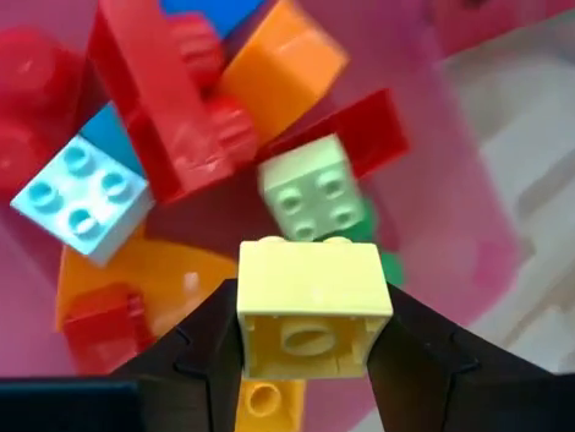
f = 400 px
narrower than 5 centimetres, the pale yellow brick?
yes
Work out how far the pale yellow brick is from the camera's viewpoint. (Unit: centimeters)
8.1 centimetres
